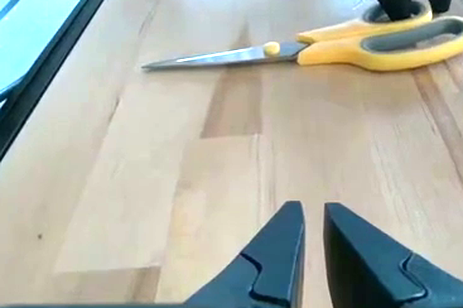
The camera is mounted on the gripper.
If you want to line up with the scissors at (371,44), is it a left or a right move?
Right.
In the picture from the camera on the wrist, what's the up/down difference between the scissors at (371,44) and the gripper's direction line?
0.029 metres up.
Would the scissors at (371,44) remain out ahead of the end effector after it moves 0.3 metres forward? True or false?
False.
